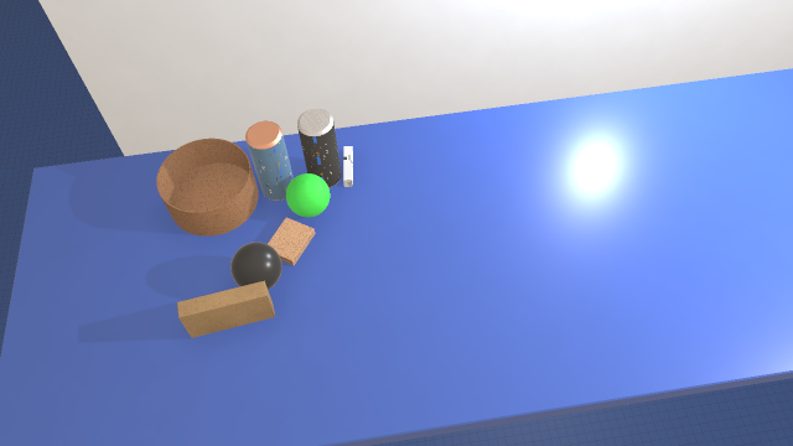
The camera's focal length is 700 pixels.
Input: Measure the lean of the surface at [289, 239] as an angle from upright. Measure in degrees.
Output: approx. 90 deg
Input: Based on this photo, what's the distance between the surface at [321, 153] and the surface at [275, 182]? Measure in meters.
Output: approx. 0.09 metres
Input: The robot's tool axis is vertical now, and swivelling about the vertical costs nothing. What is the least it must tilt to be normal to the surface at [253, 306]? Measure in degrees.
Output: approx. 90 deg
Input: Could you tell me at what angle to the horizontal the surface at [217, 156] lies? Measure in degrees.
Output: approx. 88 deg
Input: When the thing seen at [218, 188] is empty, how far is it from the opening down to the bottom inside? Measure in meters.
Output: approx. 0.06 metres
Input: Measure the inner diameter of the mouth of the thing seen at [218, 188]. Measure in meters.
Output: approx. 0.14 metres
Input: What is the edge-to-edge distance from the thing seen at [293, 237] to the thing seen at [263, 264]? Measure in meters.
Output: approx. 0.01 metres
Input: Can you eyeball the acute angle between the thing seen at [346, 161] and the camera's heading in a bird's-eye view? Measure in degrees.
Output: approx. 0 deg
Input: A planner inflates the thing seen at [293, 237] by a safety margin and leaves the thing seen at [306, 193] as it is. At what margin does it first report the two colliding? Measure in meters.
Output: approx. 0.01 metres
